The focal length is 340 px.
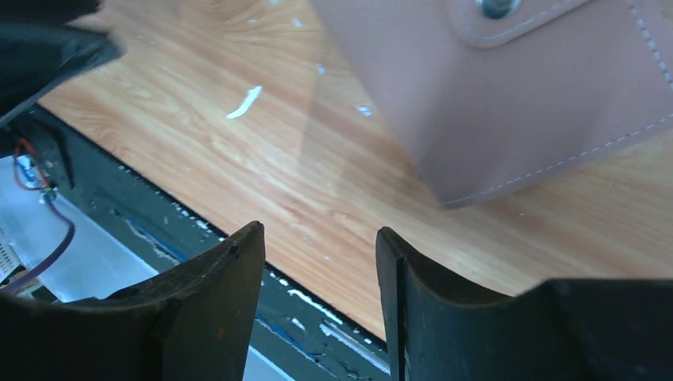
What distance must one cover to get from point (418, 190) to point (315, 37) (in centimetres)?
8.0

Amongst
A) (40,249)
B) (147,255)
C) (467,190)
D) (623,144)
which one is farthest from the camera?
(40,249)

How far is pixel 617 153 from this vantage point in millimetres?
108

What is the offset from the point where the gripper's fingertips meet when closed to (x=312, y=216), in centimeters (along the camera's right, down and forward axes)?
(-0.6, -0.2, 4.7)

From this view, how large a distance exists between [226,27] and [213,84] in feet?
0.11

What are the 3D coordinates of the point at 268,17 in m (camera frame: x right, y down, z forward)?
(-0.028, -0.076, 0.150)

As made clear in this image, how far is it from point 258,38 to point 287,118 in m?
0.04

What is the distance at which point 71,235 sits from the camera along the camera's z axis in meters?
0.46

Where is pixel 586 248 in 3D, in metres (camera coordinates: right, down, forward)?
(0.095, 0.022, 0.126)

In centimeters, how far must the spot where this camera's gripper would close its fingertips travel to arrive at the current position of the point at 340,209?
3.5

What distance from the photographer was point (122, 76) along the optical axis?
0.23 m

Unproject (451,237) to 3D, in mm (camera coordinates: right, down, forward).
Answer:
(54, 22, 155)

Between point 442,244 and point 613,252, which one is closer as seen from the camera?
point 613,252

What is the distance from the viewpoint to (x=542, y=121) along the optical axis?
0.11 m

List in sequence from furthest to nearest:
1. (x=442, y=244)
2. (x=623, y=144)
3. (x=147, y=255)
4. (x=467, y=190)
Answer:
(x=147, y=255), (x=442, y=244), (x=467, y=190), (x=623, y=144)

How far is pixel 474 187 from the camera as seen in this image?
13.0 centimetres

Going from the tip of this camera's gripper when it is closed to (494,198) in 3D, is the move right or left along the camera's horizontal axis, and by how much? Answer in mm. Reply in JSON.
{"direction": "right", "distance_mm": 70}

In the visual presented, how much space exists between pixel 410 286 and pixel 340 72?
98 millimetres

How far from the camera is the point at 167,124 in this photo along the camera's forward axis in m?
0.23

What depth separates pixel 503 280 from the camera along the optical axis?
15.1cm

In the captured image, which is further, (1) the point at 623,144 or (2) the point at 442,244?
(2) the point at 442,244

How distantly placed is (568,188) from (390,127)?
69 millimetres

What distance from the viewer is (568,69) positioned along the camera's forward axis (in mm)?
100

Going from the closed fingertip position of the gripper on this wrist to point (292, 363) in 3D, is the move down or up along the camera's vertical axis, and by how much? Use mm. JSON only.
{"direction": "down", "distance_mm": 133}

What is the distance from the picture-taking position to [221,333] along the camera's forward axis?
0.09 meters

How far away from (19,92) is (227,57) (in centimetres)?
8.6

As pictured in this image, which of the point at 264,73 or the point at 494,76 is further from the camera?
the point at 264,73
